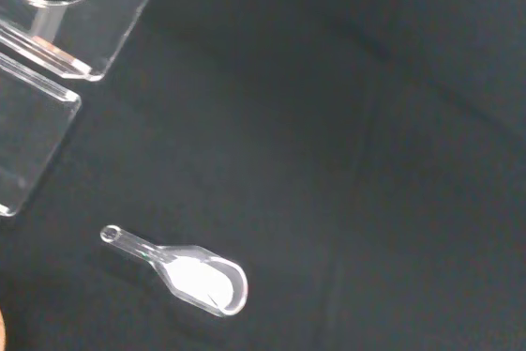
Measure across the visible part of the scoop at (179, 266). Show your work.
True size ≈ 10.9 cm
Opposite edges: (101, 229), (245, 299)
Apparent size = √((245 − 101)² + (299 − 229)²) = 160 px
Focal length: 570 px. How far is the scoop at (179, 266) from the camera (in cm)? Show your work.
Distance from the camera = focal length × true size ÷ apparent size = 570 × 10.9 ÷ 160 = 38.8 cm
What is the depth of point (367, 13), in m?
0.577
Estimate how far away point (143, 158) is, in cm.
40.7
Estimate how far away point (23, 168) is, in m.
0.367
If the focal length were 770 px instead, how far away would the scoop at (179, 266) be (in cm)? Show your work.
Distance from the camera = focal length × true size ÷ apparent size = 770 × 10.9 ÷ 160 = 52.5 cm
